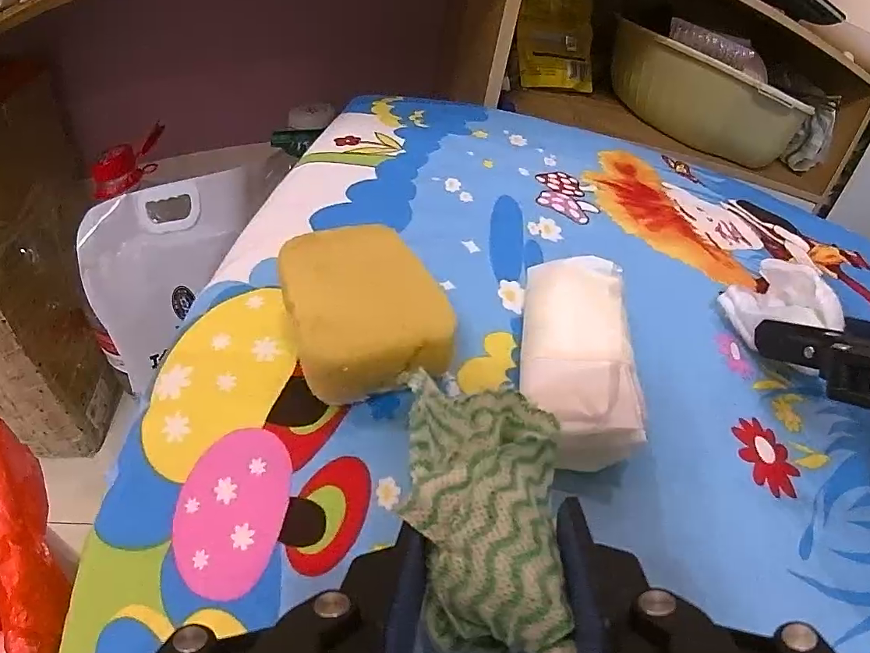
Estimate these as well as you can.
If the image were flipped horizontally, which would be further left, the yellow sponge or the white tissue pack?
The white tissue pack
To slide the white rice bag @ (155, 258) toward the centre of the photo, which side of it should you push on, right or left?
Left
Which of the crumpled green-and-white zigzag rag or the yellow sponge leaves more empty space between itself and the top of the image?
The crumpled green-and-white zigzag rag
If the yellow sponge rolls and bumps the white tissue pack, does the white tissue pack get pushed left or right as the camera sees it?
Right
